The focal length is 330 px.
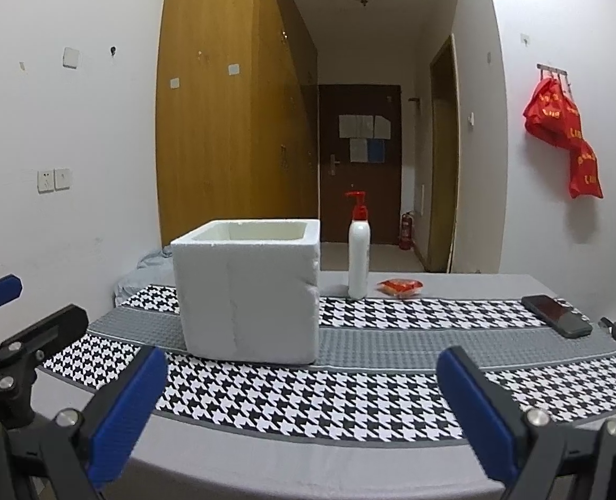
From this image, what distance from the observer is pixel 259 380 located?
0.369 m

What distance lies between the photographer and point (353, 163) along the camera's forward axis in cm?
396.8

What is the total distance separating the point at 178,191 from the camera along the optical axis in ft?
5.601

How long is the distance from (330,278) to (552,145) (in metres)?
1.352

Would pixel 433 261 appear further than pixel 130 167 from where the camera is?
Yes

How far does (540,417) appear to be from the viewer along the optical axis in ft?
0.202

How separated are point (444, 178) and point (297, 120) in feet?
4.693

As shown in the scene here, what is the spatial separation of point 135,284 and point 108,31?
1.254 metres

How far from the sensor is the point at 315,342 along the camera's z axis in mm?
393

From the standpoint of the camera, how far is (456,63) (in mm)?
1862

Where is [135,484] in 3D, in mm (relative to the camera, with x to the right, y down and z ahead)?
(-173, 236, 229)

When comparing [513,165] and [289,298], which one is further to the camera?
[513,165]

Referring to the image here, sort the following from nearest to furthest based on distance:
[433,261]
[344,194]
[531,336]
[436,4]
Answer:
1. [531,336]
2. [436,4]
3. [433,261]
4. [344,194]

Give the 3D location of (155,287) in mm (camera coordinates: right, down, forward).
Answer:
(-339, 84, 668)

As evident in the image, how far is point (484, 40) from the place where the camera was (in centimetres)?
132.6

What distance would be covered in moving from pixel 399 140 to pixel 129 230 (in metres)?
3.340

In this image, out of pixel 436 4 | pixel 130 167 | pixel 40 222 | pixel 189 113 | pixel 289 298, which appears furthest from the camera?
pixel 436 4

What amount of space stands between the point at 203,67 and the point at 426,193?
245.5 cm

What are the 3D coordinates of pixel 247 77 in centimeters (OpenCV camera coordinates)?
(-30.6, -88.8, 148.9)

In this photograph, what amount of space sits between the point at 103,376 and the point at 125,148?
1.403 meters

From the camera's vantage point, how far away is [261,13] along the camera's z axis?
150.5cm

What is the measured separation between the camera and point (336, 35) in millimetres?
3217

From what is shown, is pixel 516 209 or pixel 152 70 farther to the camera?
pixel 152 70
